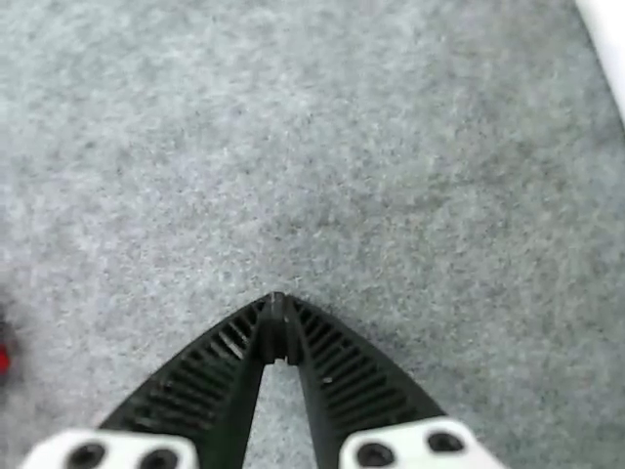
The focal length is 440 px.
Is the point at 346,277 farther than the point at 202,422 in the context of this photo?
Yes

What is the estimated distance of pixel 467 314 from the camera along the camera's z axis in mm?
122

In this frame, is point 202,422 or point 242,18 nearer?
point 202,422

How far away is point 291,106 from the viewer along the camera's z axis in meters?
0.125

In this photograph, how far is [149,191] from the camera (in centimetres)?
12.9

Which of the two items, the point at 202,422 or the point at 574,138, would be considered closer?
the point at 202,422

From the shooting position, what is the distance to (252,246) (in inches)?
4.99

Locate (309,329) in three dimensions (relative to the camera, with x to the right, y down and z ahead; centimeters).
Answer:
(0.2, 2.4, 10.9)

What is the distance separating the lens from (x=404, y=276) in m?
0.123

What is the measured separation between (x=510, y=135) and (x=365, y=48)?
4.6 cm

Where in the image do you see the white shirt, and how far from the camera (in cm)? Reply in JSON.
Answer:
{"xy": [610, 40], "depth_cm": 11.5}

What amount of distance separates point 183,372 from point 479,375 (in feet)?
0.260

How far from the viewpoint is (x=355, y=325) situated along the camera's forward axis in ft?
0.408

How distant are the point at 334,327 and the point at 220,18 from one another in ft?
0.301

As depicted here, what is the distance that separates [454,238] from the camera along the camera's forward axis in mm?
121

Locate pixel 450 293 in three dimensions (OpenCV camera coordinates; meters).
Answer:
(0.041, 0.017, 0.122)

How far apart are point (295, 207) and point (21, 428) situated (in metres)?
0.106

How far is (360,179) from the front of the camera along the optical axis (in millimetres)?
124
